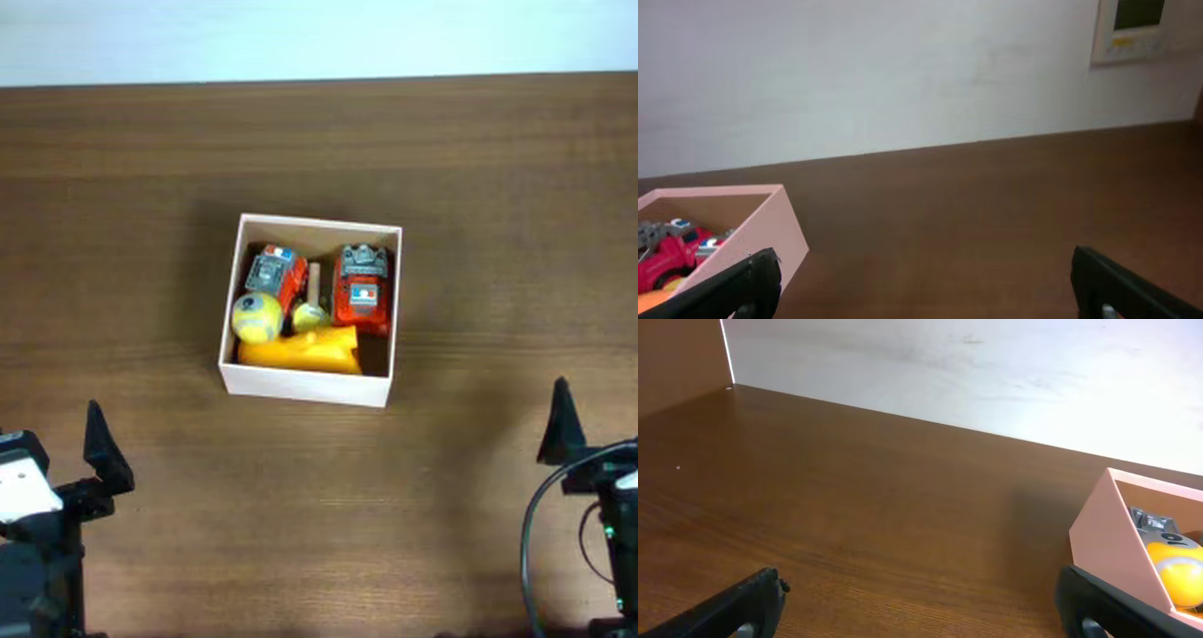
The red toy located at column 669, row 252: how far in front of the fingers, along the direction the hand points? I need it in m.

0.179

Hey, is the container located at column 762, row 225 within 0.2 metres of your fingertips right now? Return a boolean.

False

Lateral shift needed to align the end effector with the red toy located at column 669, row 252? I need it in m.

left 0.287

